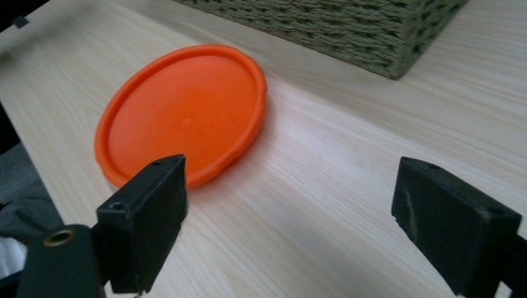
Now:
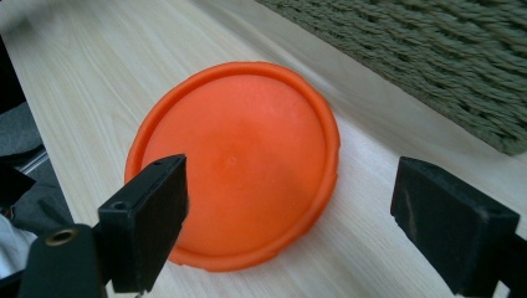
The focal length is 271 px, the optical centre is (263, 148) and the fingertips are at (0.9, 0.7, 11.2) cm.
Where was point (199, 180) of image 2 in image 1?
[160, 139]
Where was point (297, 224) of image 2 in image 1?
[235, 142]
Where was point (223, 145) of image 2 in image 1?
[178, 112]
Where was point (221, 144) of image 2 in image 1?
[177, 111]
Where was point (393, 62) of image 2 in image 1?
[304, 28]
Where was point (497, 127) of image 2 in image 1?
[379, 57]
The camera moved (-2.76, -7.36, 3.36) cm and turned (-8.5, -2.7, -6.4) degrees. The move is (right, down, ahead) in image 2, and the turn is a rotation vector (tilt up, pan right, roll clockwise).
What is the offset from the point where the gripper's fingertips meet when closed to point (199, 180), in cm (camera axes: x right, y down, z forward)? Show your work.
Same point in image 1: (160, 139)
Lens distortion: small
With the camera's turn undone = (160, 139) rotated by (8.5, 2.7, 6.4) degrees = (176, 88)
Disparity in y = 88 - 180 = -92 px
Pixels from centre = 88 - 148 = -60 px
Depth = (focal length * move down - pixels from centre * move ahead) / disparity = (271 * (-7.36) - (-60) * 3.36) / (-92) = (-1994.56 - (-201.6)) / (-92) = -1792.96 / (-92) = 19.5 cm
Right of the camera = (x - centre x) * depth / focal length = (199 - 263) * 19.5 / 271 = -4.6 cm
Down from the camera = (y - centre y) * depth / focal length = (180 - 148) * 19.5 / 271 = 2.3 cm
From the fingertips = (right, down, depth) - fingertips = (-4.6, 2.3, 19.5) - (0.9, 0.7, 11.2) = (-5.5, 1.6, 8.3) cm
Would closing now pinch that exact spot? no
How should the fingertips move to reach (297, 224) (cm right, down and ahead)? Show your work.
Same point in image 1: (235, 142)
Lens distortion: small
With the camera's turn undone = (235, 142) rotated by (8.5, 2.7, 6.4) degrees = (251, 99)
Disparity in y = 99 - 224 = -125 px
Pixels from centre = 99 - 148 = -49 px
Depth = (focal length * move down - pixels from centre * move ahead) / disparity = (271 * (-7.36) - (-49) * 3.36) / (-125) = (-1994.56 - (-164.64)) / (-125) = -1829.92 / (-125) = 14.6 cm
Right of the camera = (x - centre x) * depth / focal length = (297 - 263) * 14.6 / 271 = 1.8 cm
Down from the camera = (y - centre y) * depth / focal length = (224 - 148) * 14.6 / 271 = 4.1 cm
From the fingertips = (right, down, depth) - fingertips = (1.8, 4.1, 14.6) - (0.9, 0.7, 11.2) = (0.9, 3.4, 3.4) cm
Would closing now pinch that exact spot? no
